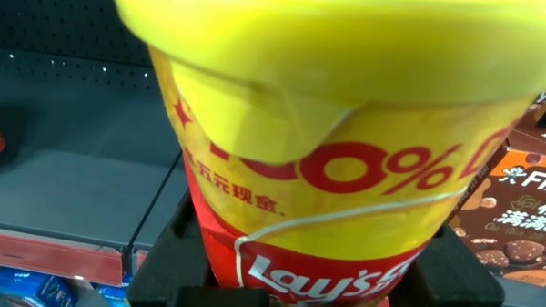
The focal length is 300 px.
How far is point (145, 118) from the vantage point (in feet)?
1.463

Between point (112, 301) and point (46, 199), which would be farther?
point (112, 301)

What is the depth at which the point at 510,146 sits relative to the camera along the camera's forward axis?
199 mm

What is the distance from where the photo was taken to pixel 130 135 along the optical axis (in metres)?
0.420

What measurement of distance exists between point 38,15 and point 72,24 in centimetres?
5.2

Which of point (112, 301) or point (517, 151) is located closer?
point (517, 151)

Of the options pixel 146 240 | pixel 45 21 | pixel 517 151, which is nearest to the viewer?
pixel 517 151

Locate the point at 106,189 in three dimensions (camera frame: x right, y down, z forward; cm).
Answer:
(-19.7, 4.3, 35.4)

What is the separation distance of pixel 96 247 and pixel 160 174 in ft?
0.346

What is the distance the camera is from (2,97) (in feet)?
1.550

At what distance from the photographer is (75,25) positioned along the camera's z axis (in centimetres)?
44.1

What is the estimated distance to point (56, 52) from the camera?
0.477 meters

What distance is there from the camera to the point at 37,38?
468mm

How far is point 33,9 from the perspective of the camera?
438 millimetres

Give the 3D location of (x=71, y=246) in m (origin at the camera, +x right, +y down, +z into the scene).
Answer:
(-0.206, 0.095, 0.306)

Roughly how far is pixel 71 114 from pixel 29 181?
0.131m

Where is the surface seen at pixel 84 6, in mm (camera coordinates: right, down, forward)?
(-265, -206, 421)

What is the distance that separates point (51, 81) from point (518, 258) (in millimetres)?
684

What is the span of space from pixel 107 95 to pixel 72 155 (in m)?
0.135

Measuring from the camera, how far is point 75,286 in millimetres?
627

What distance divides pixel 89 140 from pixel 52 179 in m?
0.072

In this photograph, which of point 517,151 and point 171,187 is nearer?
point 517,151

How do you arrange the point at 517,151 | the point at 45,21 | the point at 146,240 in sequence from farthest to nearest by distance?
the point at 45,21 → the point at 146,240 → the point at 517,151
